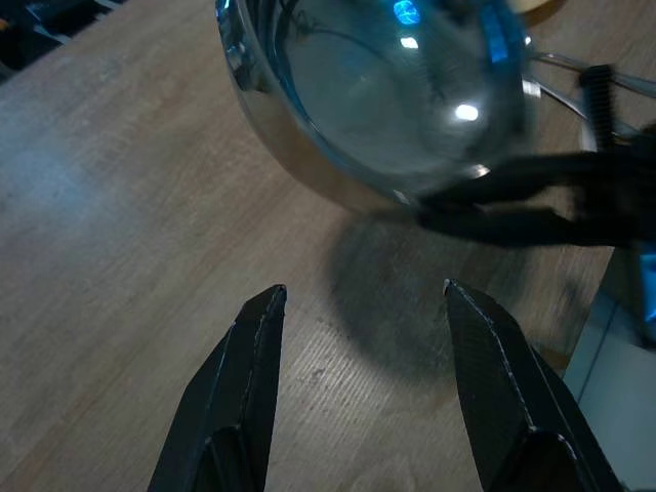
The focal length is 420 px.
Tell me the distance from the viewpoint to the spot at pixel column 89, row 171. Give it in metres. Tell me briefly.
Answer:
0.372 m.
Tell me the distance from the viewpoint to the spot at pixel column 557, row 377. Give it in metres. Tell me briefly.
Answer:
0.073 m.
Tell me the distance from the viewpoint to the spot at pixel column 587, row 22. Give it in metres. Tell me briefly.
Answer:
0.410 m.
